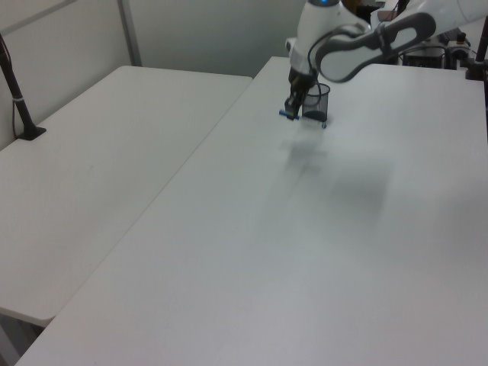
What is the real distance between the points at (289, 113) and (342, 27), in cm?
30.5
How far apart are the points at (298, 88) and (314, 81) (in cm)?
4.4
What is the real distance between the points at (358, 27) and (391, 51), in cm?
13.2
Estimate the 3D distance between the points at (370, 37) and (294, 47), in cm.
23.3
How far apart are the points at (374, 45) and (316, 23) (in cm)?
16.1
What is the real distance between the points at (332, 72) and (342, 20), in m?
0.133
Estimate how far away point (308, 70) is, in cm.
115.4
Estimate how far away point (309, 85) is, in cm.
120.0
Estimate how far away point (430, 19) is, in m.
0.907
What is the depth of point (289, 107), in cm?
124.3
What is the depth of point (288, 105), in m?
1.229
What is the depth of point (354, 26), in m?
1.052
